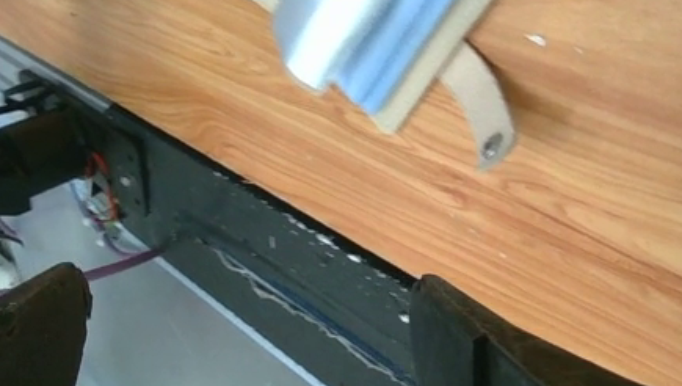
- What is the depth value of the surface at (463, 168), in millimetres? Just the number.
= 300
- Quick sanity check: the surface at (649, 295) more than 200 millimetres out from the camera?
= Yes
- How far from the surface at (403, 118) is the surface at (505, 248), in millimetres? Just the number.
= 72
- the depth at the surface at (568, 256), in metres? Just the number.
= 0.282
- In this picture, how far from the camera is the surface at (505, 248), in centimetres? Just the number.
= 30.2
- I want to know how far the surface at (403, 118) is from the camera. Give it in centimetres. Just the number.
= 30.7
